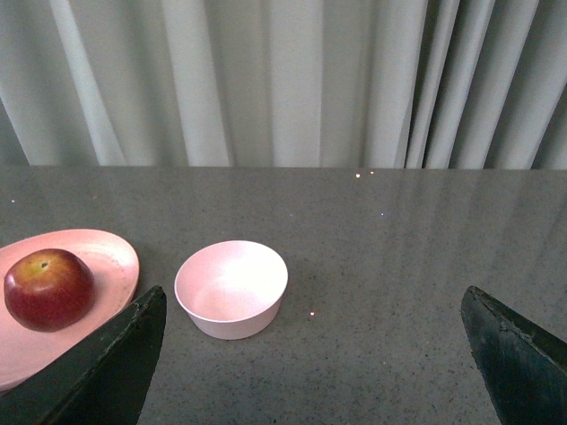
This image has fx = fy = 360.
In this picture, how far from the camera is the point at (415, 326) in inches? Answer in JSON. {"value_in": 15.1}
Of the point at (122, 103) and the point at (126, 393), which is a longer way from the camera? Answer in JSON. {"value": "point at (122, 103)"}
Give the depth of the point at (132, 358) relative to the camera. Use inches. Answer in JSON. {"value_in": 3.2}
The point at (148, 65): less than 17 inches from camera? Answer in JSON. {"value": false}
